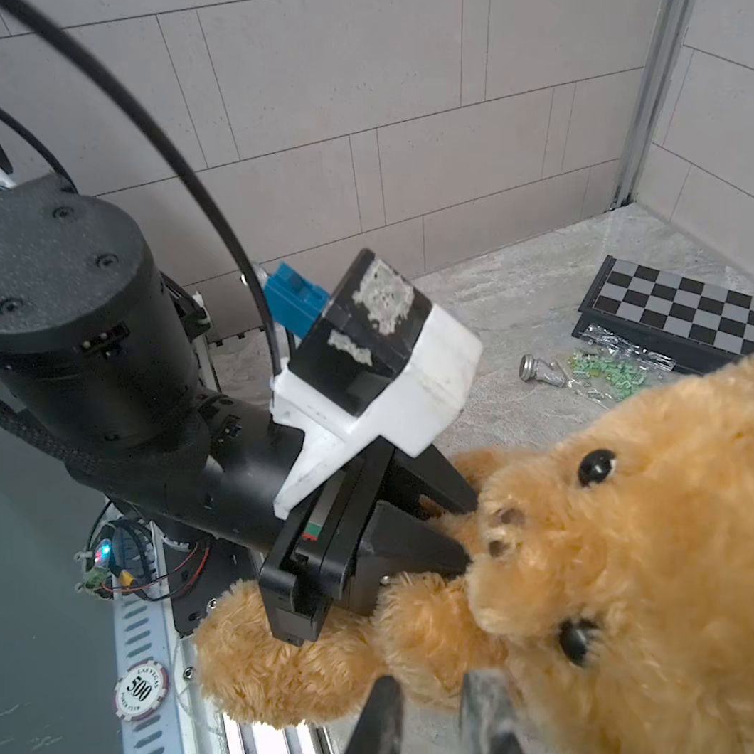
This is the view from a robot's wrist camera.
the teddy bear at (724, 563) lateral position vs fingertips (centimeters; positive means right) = +7
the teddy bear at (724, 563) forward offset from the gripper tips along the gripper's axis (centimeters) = 2
